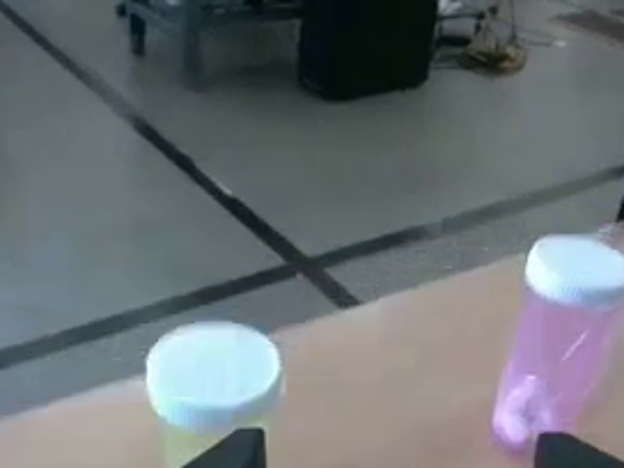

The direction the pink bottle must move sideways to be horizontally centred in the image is left.
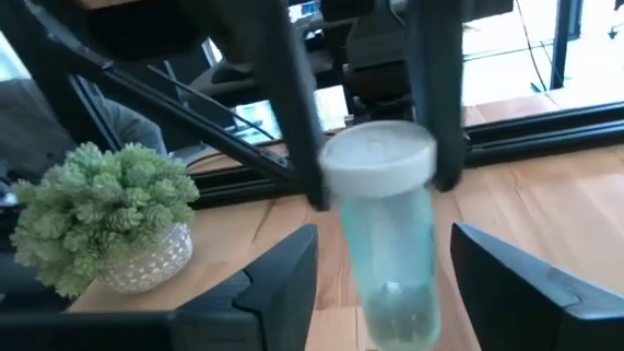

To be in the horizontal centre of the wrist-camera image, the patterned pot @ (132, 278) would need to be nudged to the right.
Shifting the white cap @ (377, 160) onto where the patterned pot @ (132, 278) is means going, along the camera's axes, 8.5 inches to the left, 3.9 inches down and 10.2 inches forward.
